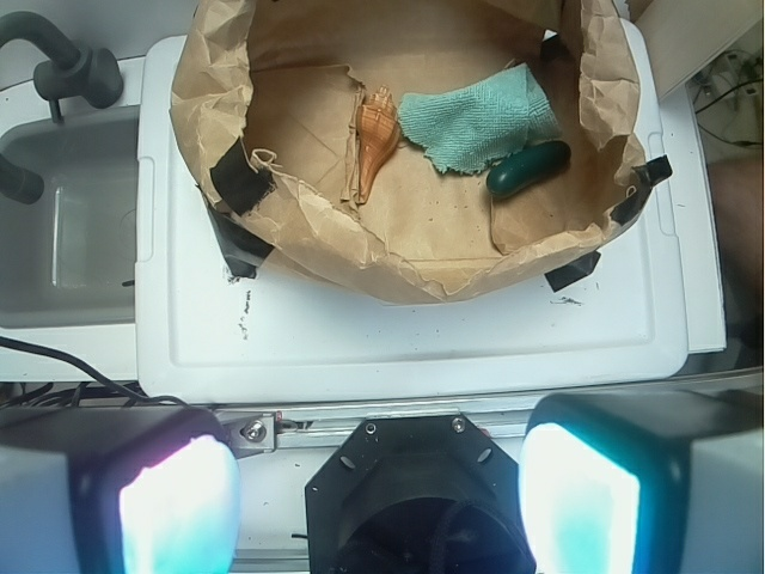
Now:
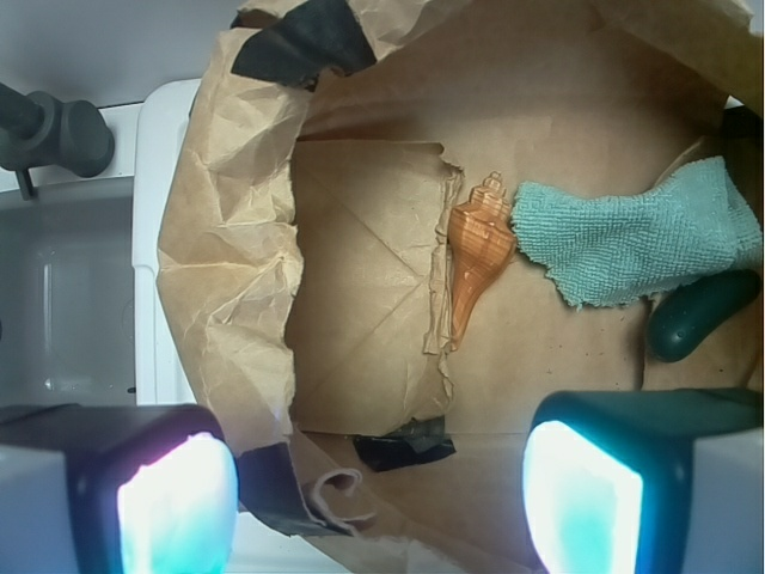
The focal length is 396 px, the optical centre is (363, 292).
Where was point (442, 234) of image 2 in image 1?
[353, 127]
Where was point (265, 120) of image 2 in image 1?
[233, 12]
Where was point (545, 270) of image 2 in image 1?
[423, 151]
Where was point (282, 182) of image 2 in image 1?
[242, 51]
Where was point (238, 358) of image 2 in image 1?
[216, 118]
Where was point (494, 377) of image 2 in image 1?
[391, 222]
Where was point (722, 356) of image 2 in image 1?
[551, 206]
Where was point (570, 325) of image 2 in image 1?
[443, 188]
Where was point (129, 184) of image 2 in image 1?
[136, 110]
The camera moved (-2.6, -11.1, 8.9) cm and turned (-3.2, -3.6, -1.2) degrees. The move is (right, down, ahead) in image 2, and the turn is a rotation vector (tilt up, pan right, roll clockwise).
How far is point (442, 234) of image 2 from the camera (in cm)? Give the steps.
Match in image 1: (353, 127)
Lens distortion: small
Without the rotation = (353, 127) rotated by (3.2, 3.6, 1.2) degrees = (382, 100)
Parallax in y = 100 - 234 = -134 px
Pixels from centre = 100 - 292 = -192 px
Depth = (focal length * move down - pixels from centre * move ahead) / parallax = (396 * (-11.1) - (-192) * 8.9) / (-134) = (-4395.6 - (-1708.8)) / (-134) = -2686.8 / (-134) = 20.1 cm
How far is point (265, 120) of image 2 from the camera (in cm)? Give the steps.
Match in image 1: (233, 12)
Lens distortion: too large to triangulate
Depth by eye ~ 9.8 cm
